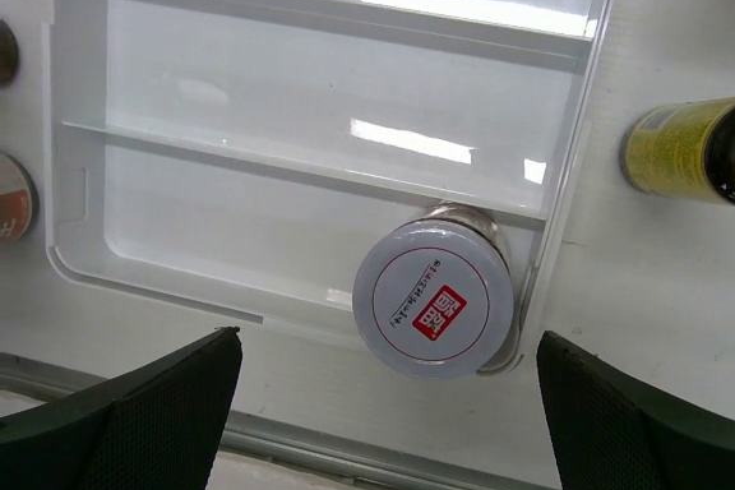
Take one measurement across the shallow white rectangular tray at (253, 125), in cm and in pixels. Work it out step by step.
True size: about 27.2 cm
Edges: (49, 163), (570, 169)
Size in the image = sqrt((570 - 49)^2 + (169 - 163)^2) = 521 px
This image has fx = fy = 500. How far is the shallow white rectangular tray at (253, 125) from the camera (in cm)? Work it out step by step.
Depth = focal length * true size / size in the image = 500 * 27.2 / 521 = 26.1 cm
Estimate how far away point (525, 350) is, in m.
0.25
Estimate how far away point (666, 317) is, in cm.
28.1
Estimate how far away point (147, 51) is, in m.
0.28
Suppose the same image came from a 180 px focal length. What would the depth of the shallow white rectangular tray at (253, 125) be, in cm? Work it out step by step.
Depth = focal length * true size / size in the image = 180 * 27.2 / 521 = 9.4 cm
